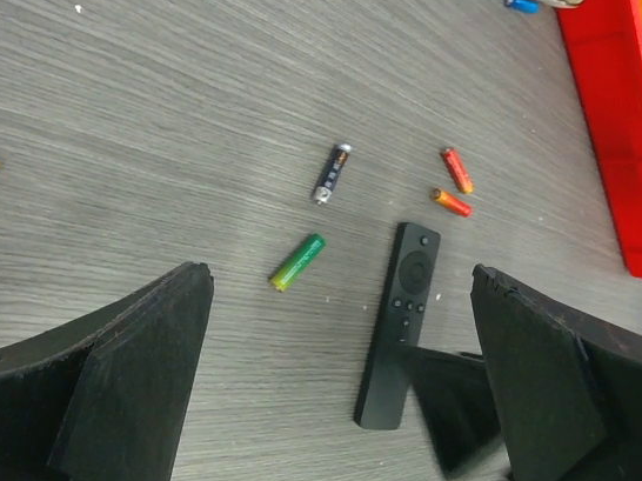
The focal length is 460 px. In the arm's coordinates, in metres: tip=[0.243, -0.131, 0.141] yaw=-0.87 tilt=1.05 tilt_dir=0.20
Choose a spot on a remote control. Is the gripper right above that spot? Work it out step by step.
Remote control: pixel (386, 381)
Going straight down, the gripper lands at: (191, 254)
Gap right in the picture ≈ 0.137 m
Gap up in the picture ≈ -0.098 m
Picture right, in the arm's axes = (cos(yaw), sin(yaw)) = (cos(-0.87), sin(-0.87)) = (0.645, -0.764)
Picture up, in the arm's axes = (-sin(yaw), cos(yaw)) = (0.764, 0.645)
Move = gap right × picture right + gap up × picture up = 0.137 × (0.645, -0.764) + (-0.098) × (0.764, 0.645) = (0.013, -0.168) m
Target = tip + move = (0.243, -0.131) + (0.013, -0.168) = (0.256, -0.299) m
Length of the move = √(0.013² + (-0.168)²) = 0.169 m
Lined up (within 0.02 m)? 0.169 ≥ 0.02, so no
